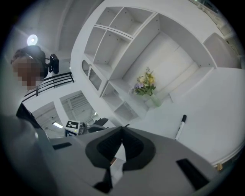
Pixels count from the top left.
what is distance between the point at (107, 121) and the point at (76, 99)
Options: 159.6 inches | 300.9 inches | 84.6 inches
84.6 inches

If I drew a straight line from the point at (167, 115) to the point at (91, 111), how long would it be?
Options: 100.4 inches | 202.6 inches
202.6 inches

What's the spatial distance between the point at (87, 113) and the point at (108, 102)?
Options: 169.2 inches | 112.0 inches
169.2 inches

